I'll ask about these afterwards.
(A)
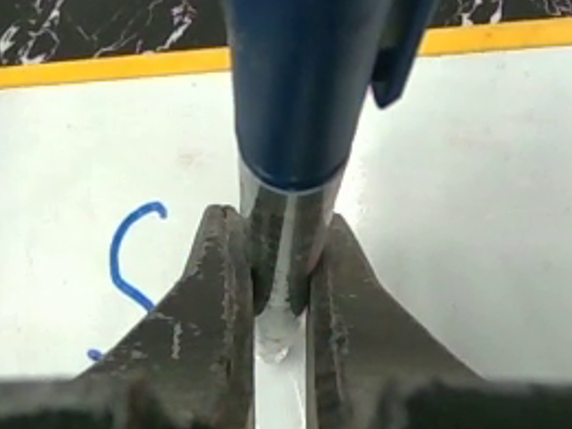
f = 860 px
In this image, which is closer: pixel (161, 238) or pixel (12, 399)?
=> pixel (12, 399)
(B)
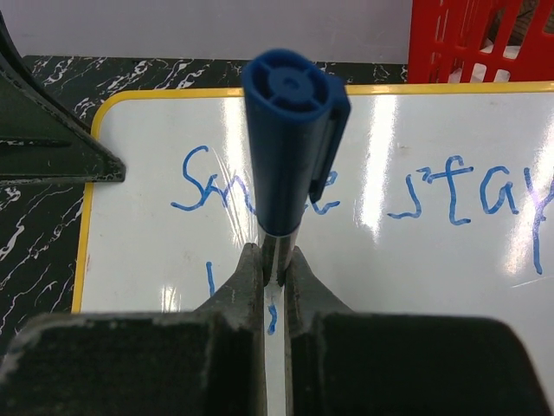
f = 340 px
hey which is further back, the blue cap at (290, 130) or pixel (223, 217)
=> pixel (223, 217)
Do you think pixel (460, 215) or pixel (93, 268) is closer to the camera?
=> pixel (460, 215)
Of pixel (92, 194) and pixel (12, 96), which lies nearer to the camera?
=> pixel (12, 96)
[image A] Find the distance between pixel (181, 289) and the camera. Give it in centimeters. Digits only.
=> 11
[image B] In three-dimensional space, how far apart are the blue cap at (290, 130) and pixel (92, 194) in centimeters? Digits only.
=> 22
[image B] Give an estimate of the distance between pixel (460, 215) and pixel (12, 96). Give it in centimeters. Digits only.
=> 25
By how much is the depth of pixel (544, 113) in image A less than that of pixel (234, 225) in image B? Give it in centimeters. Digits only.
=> 3
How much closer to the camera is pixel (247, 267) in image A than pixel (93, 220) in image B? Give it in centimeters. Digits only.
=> 11
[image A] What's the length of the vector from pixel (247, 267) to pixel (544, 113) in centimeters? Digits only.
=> 9
